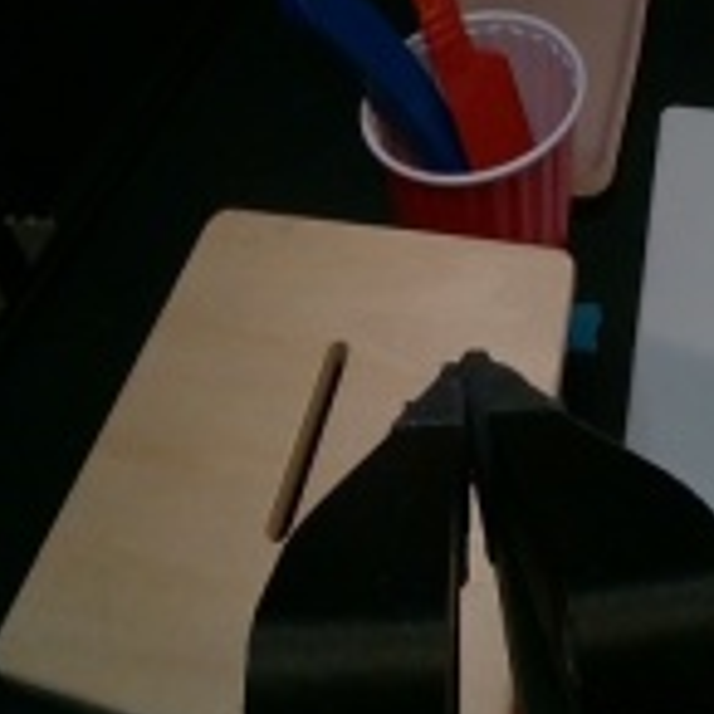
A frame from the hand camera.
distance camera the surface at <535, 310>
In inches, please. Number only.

10.3

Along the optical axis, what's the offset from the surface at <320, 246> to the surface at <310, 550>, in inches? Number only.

-8.4

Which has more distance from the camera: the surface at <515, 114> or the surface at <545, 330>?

surface at <515, 114>

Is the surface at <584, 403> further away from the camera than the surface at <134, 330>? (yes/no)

No

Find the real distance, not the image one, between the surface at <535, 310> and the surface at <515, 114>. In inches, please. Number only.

4.8

